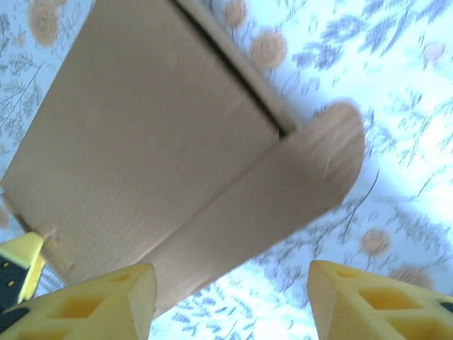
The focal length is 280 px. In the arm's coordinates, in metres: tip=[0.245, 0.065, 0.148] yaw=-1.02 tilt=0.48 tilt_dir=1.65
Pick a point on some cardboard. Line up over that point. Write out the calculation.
Cardboard: at (151, 159)
Where the gripper would land: (286, 201)
Gap right in the picture ≈ -0.100 m
Gap up in the picture ≈ 0.019 m
Picture right, in the arm's axes = (cos(yaw), sin(yaw)) = (cos(-1.02), sin(-1.02)) = (0.523, -0.852)
Picture up, in the arm's axes = (-sin(yaw), cos(yaw)) = (0.852, 0.523)
Move = gap right × picture right + gap up × picture up = -0.100 × (0.523, -0.852) + 0.019 × (0.852, 0.523) = (-0.036, 0.095) m
Goal = tip + move = (0.245, 0.065) + (-0.036, 0.095) = (0.209, 0.160) m
Distance to move = √((-0.036)² + 0.095²) = 0.102 m
Already lined up (within 0.02 m)? 0.102 ≥ 0.02, so no
